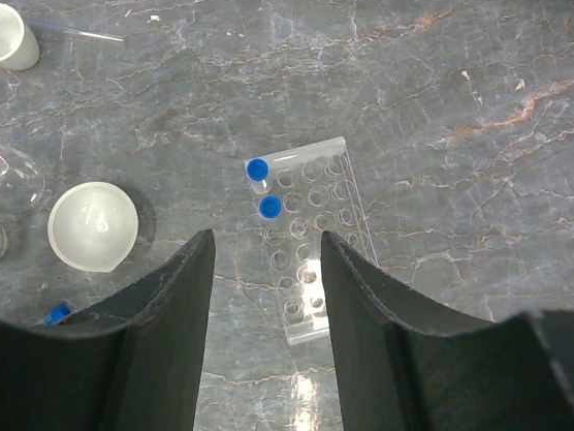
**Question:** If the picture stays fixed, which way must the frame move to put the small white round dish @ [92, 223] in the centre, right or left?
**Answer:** Left.

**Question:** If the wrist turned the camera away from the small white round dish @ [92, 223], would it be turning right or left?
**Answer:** Right.

